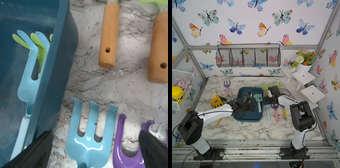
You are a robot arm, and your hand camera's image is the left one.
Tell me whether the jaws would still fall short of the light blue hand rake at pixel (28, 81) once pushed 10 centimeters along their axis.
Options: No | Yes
No
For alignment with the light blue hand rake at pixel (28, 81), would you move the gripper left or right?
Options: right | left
left
